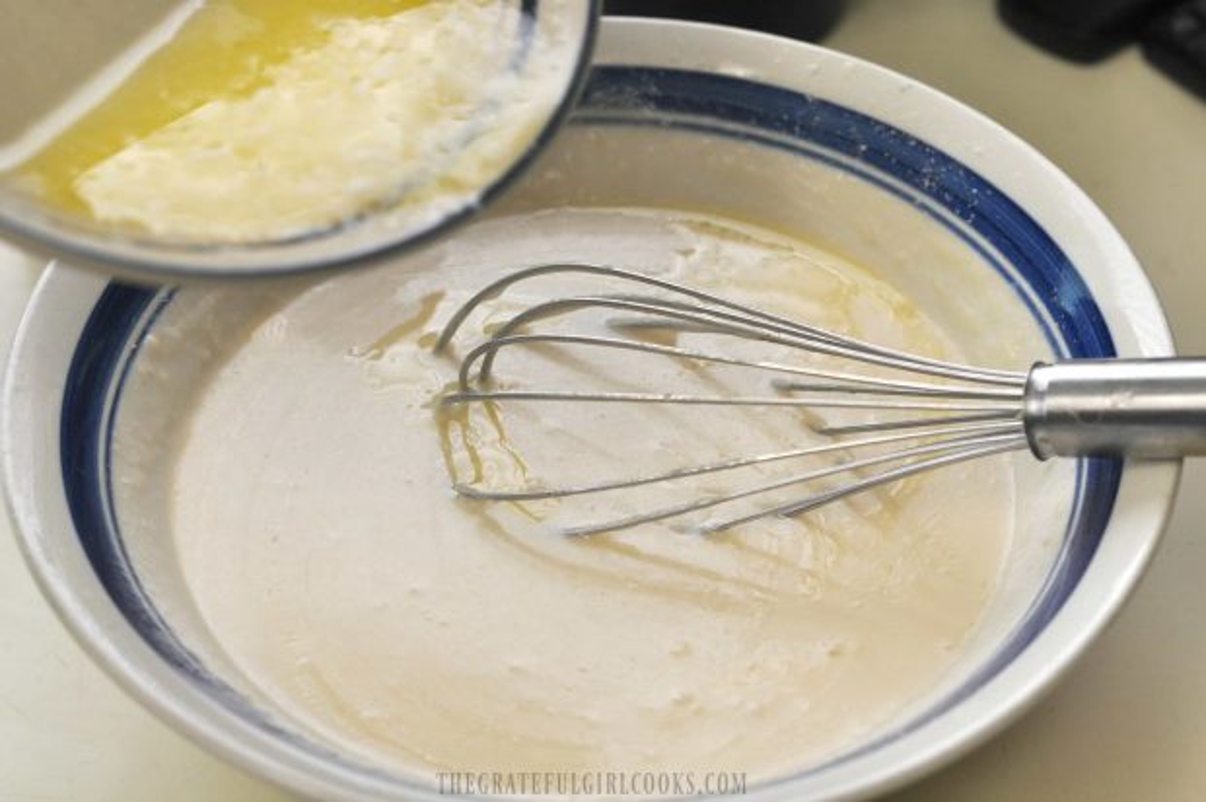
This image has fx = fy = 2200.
distance camera to the pale batter in bowl at column 533, row 600:
52.8 centimetres
the pale batter in bowl at column 533, row 600 tip-to-tip length:
21.0 centimetres
